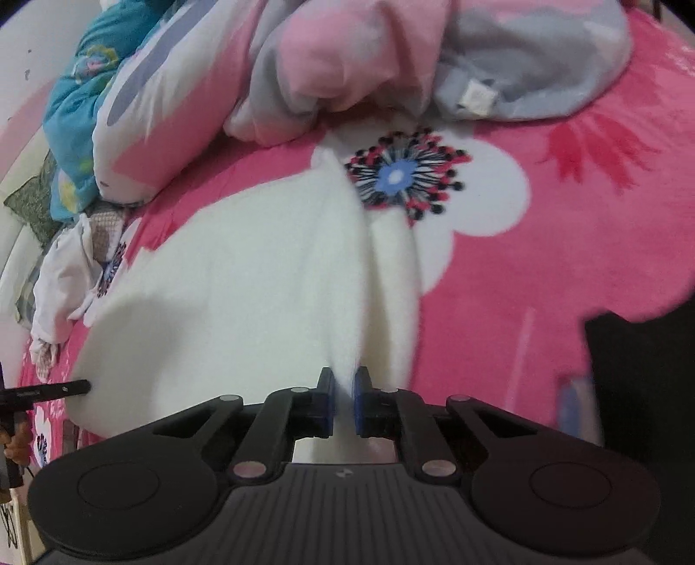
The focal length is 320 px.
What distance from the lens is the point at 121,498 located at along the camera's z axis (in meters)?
0.044

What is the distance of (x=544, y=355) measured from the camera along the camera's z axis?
0.601 feet

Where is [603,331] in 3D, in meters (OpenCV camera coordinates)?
(0.096, 0.011, 0.092)

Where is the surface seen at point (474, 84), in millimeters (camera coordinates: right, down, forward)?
(123, -204, 241)

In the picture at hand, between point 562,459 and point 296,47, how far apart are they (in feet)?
1.067

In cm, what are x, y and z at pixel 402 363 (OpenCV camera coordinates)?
(3.8, 4.1, 20.7)

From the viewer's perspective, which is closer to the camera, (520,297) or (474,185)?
(520,297)

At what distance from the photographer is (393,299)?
217 millimetres

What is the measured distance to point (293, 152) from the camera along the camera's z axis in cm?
38.3

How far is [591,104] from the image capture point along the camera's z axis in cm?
22.3

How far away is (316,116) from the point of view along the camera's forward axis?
14.99 inches

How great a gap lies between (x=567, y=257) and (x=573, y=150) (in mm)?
118

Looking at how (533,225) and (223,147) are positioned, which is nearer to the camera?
(533,225)

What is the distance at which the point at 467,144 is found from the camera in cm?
27.2

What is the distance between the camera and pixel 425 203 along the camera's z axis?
0.882ft

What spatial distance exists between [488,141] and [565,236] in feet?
0.404

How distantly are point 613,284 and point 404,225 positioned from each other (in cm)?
17.1

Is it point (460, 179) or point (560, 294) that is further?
point (460, 179)

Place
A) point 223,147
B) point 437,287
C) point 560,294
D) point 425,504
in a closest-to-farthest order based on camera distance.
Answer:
point 425,504
point 560,294
point 437,287
point 223,147

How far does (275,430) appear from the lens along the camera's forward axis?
0.251 feet

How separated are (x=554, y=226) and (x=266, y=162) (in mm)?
353

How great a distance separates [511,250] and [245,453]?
0.739 ft

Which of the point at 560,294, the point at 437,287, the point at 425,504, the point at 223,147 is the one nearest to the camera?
the point at 425,504
